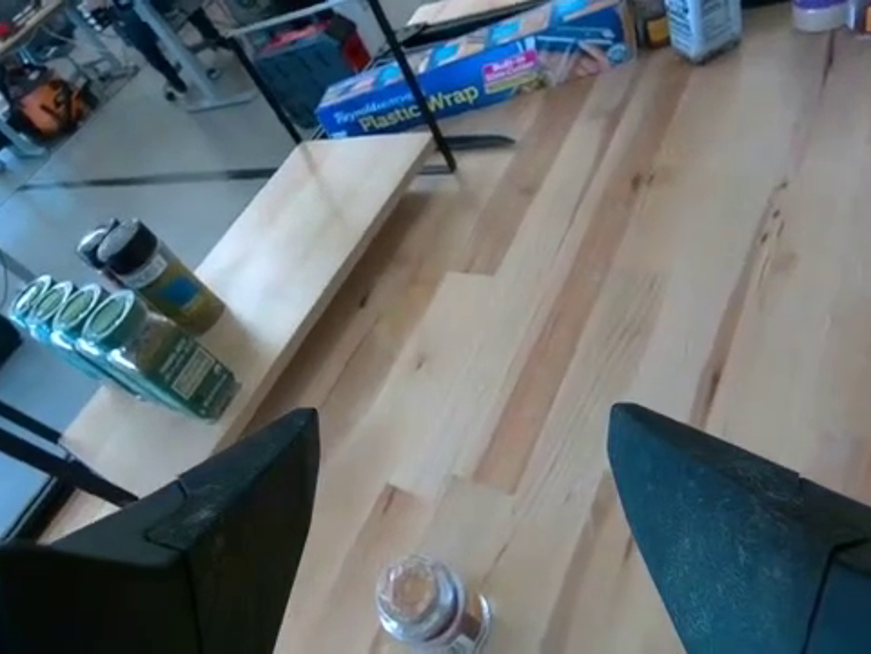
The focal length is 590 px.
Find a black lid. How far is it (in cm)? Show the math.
Pixel: (127, 247)
Endpoints: (108, 267), (146, 229)
Span in pixels = √((146 - 108)² + (267 - 229)²) = 54 px
Physical span ≈ 4.1 cm
Depth = focal length × physical span / span in pixels = 590 × 4.1 / 54 = 44.8 cm
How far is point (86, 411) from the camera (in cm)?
53.4
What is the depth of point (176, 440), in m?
0.445
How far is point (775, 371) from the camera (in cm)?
31.7
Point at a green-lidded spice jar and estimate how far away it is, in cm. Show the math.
Pixel: (138, 338)
Endpoints: (96, 307), (226, 406)
Span in pixels = √((226 - 96)² + (406 - 307)²) = 163 px
Physical span ≈ 11.3 cm
Depth = focal length × physical span / span in pixels = 590 × 11.3 / 163 = 40.9 cm
